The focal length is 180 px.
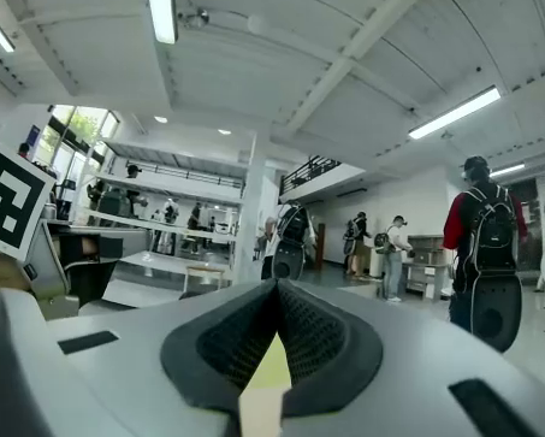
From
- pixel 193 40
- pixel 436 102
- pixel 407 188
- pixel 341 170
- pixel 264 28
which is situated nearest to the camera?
pixel 264 28

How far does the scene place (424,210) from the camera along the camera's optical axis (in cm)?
321.5

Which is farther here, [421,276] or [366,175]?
[366,175]

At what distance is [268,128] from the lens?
8.577 feet

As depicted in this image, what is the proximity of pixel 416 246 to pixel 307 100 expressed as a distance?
142.86 inches

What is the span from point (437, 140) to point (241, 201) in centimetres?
334.9

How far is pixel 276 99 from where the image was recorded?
84.28 inches

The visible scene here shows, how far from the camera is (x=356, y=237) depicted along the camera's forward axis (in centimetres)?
429.4

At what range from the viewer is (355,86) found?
166.9 cm

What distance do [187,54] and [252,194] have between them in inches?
75.88

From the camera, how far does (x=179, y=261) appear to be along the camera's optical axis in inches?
81.19

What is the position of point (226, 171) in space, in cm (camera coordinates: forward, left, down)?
(231.2, 61.2, -61.3)

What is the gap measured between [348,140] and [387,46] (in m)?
1.836

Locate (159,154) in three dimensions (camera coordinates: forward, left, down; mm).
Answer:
(1907, 1376, -731)

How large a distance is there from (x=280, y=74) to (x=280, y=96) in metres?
0.389

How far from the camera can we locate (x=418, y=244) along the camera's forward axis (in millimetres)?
3230

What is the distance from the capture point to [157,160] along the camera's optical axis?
214.4cm

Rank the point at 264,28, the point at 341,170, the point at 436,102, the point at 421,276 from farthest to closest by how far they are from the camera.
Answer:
1. the point at 341,170
2. the point at 421,276
3. the point at 436,102
4. the point at 264,28

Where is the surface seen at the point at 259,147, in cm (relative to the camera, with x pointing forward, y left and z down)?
(255.2, 20.4, -105.1)

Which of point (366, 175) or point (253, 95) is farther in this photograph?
point (366, 175)

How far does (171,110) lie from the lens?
2237 mm

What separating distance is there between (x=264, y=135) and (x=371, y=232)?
3.750 meters

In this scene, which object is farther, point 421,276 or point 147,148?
point 421,276
